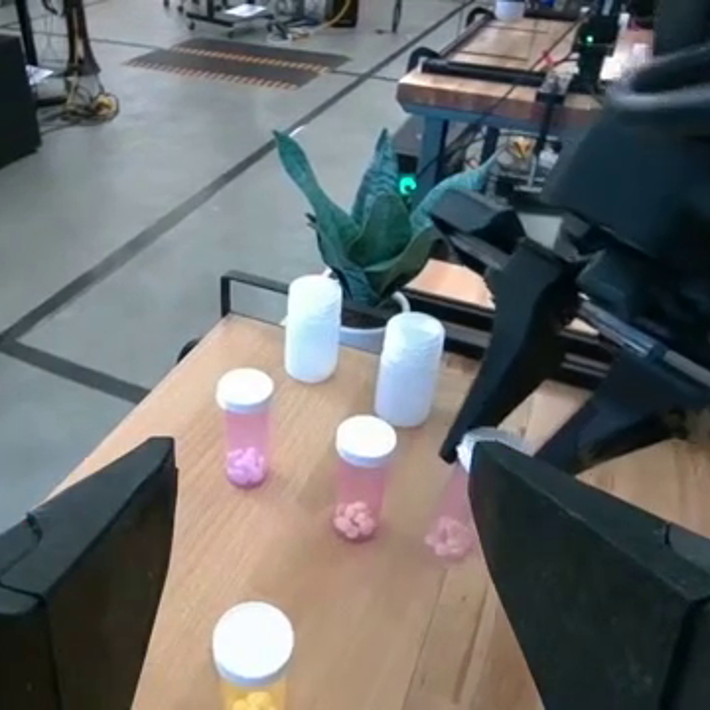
Does the white-capped bottle at column 316, row 296 measure under 2 centimeters across? -> no
Answer farther or closer: relative to the camera, which way must the white cap at column 255, row 638 move to reach the white-capped bottle at column 316, row 296? -> farther
With respect to the pink bottle at column 363, row 434, is the white cap at column 255, row 638 on the right or the left as seen in the photo? -> left
Should the white-capped bottle at column 316, row 296 go down or up in the frame in order to reach the pink bottle at column 363, row 434? -> down
Does the white-capped bottle at column 316, row 296 need to move down or up in the image so that it reaches the white cap at column 255, row 638? -> down
